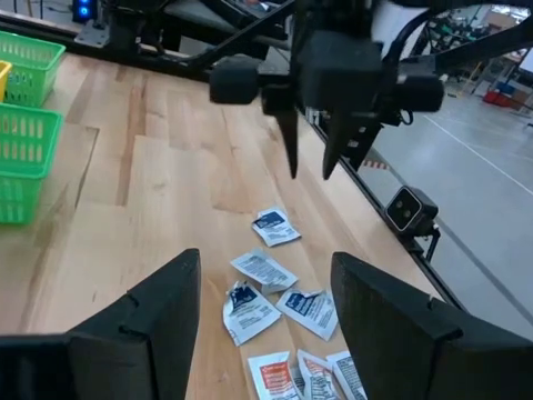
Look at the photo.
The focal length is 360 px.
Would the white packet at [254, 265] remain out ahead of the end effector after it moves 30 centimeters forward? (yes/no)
no
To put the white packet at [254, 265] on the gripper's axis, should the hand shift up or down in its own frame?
down
